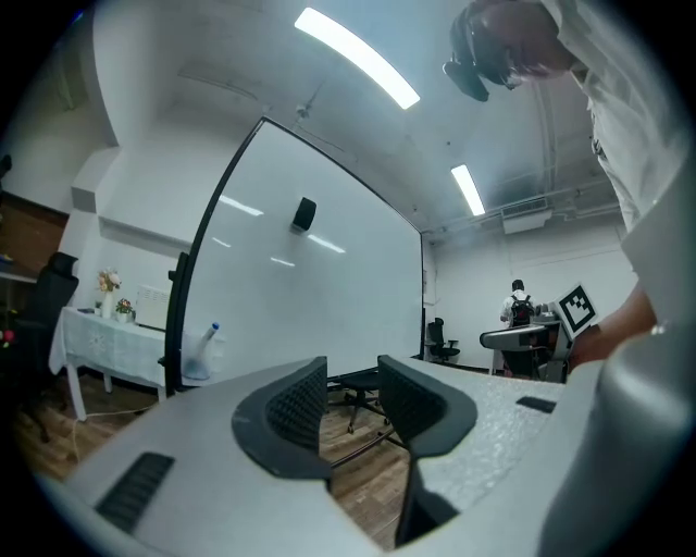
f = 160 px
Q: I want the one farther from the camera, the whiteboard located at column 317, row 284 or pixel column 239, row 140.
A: Pixel column 239, row 140.
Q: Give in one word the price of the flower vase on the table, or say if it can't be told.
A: Unknown
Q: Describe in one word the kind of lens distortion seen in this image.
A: Fisheye
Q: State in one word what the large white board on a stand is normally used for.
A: Writing
